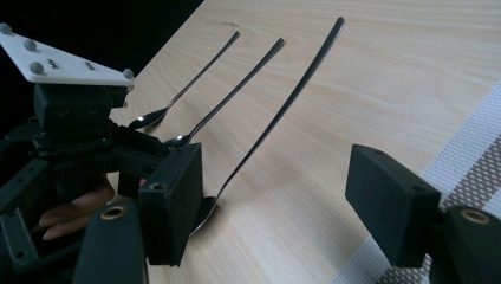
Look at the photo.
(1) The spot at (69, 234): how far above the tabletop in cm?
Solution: 3.9cm.
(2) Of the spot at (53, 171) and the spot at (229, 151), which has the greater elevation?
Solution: The spot at (53, 171).
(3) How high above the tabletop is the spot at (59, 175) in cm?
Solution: 8.2cm.
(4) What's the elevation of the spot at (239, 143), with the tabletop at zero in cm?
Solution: 0.0cm.
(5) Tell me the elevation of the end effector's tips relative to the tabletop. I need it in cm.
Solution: 5.3cm.
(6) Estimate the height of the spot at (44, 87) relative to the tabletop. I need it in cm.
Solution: 12.1cm.
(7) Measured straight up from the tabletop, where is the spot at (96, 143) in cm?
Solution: 7.3cm.
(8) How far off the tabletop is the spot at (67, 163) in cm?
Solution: 8.2cm.
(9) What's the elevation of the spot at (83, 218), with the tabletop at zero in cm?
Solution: 3.8cm.
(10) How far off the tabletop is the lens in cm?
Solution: 13.5cm.
